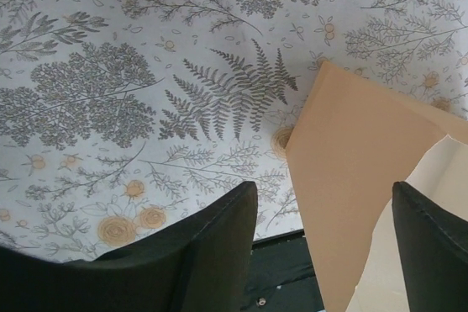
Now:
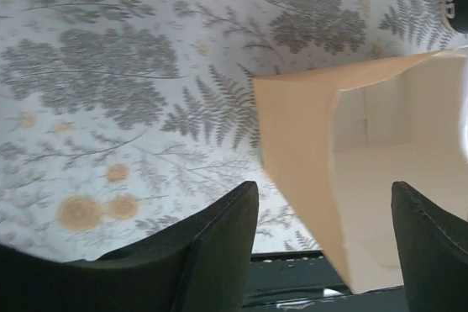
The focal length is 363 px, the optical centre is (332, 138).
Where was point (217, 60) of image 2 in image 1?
[188, 52]
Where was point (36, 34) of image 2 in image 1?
[9, 80]
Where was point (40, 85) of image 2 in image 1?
[34, 127]
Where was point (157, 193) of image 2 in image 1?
[178, 197]
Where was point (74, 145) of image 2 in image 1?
[87, 173]
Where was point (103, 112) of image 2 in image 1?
[100, 136]
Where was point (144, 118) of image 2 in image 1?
[139, 132]
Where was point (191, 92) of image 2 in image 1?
[175, 93]
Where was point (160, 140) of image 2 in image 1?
[162, 149]
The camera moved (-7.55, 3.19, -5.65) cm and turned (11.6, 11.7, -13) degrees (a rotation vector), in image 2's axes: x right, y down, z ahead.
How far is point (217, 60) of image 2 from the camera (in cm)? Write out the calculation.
Match in image 1: (188, 52)
Lens distortion: small
Corrected for the turn = (188, 52) rotated by (-11.6, -11.7, 13) degrees = (119, 81)
Shift in x = 119 - 217 = -98 px
Pixels from centre = 119 - 332 = -213 px
Depth = (focal length * move right - pixels from centre * move ahead) / shift = (363 * (-7.55) - (-213) * (-5.65)) / (-98) = (-2740.65 - 1203.45) / (-98) = -3944.1 / (-98) = 40.2 cm
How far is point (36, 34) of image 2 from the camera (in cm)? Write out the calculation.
Match in image 1: (9, 80)
Lens distortion: small
Corrected for the turn = (9, 80) rotated by (-11.6, -11.7, 13) degrees = (-119, 54)
Shift in x = -119 - 36 = -155 px
Pixels from centre = -119 - 332 = -451 px
Depth = (focal length * move right - pixels from centre * move ahead) / shift = (363 * (-7.55) - (-451) * (-5.65)) / (-155) = (-2740.65 - 2548.15) / (-155) = -5288.8 / (-155) = 34.1 cm
